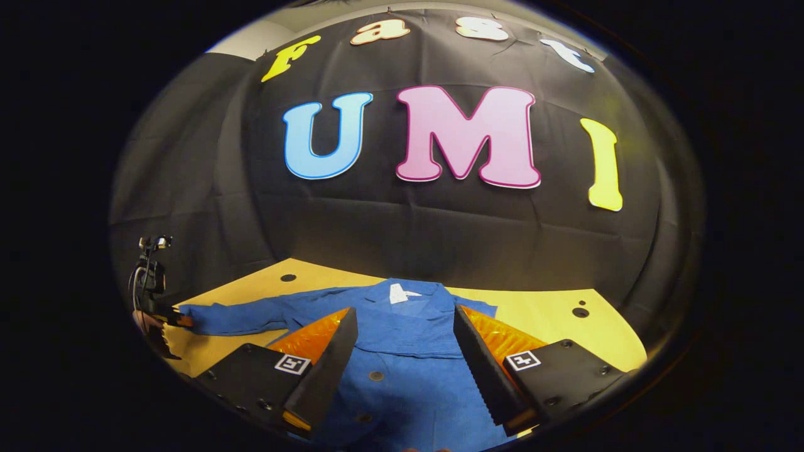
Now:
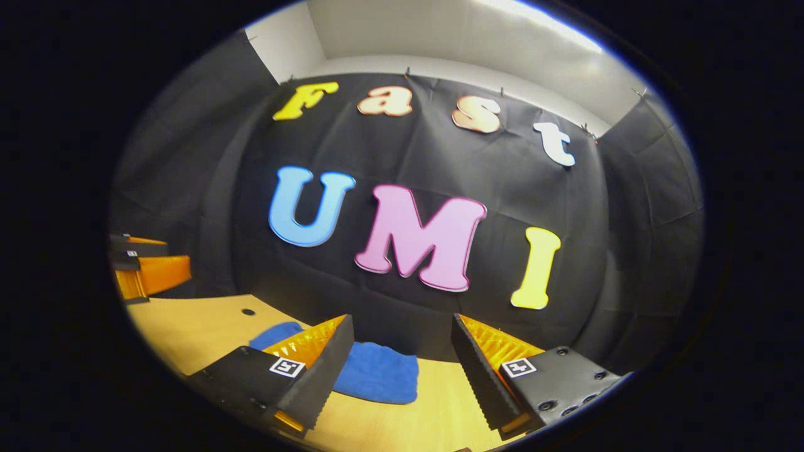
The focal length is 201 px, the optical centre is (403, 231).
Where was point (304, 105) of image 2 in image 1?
[290, 60]
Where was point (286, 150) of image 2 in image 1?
[285, 97]
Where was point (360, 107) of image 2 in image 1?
[353, 41]
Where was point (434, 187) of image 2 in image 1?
[467, 80]
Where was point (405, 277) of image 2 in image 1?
[462, 179]
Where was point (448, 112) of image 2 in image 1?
[449, 28]
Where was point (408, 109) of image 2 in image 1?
[406, 31]
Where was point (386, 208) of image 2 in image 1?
[418, 109]
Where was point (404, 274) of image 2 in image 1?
[461, 175]
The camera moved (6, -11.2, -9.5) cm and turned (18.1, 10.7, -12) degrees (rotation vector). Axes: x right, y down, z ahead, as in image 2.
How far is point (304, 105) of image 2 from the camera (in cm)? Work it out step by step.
Same point in image 1: (290, 60)
Lens distortion: too large to triangulate
Depth by eye ≈ 72.0 cm
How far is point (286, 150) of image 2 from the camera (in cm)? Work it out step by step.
Same point in image 1: (285, 97)
Lens distortion: too large to triangulate
Depth by eye ≈ 67.1 cm
